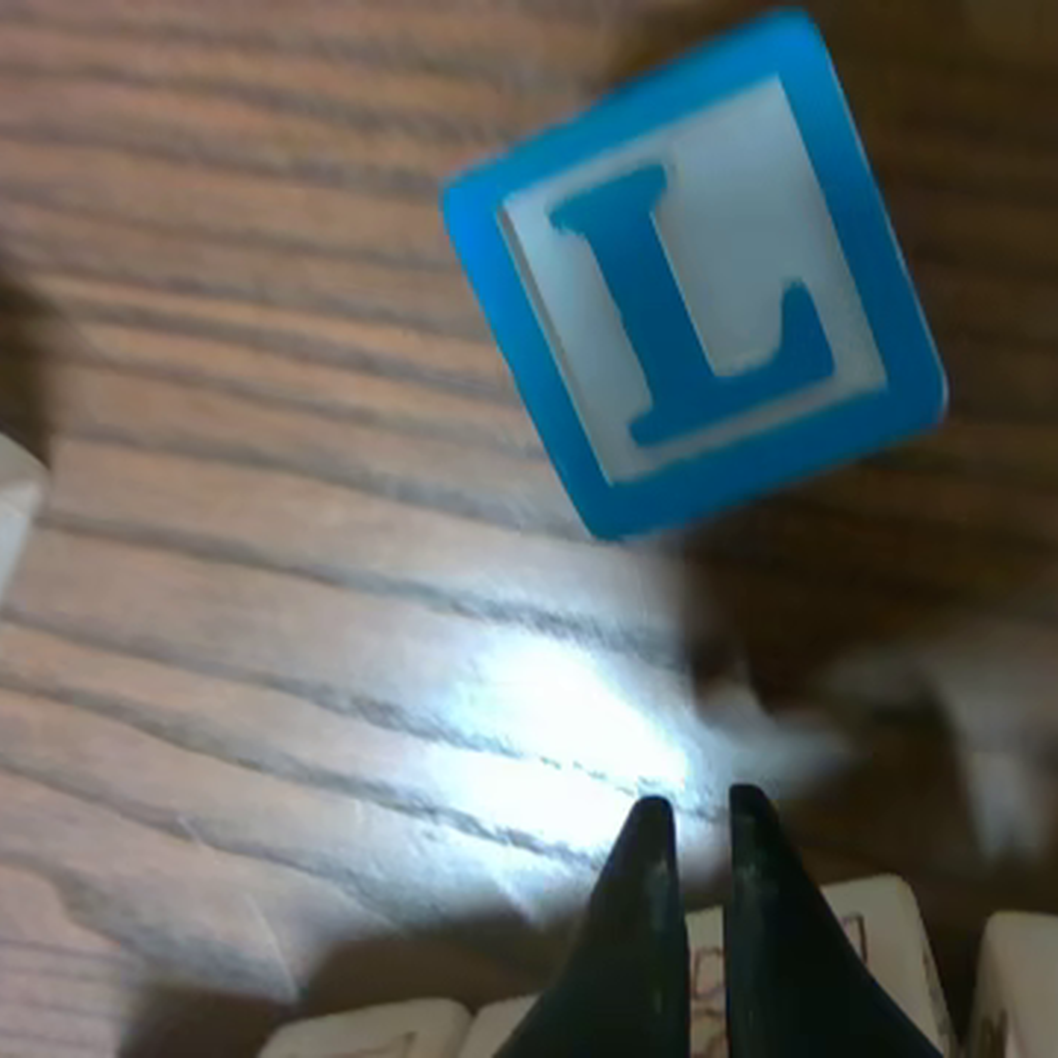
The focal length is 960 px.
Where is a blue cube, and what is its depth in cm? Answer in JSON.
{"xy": [674, 233], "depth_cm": 6.9}
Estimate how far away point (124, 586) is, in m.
0.12
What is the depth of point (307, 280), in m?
0.10
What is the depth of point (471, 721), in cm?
11.5
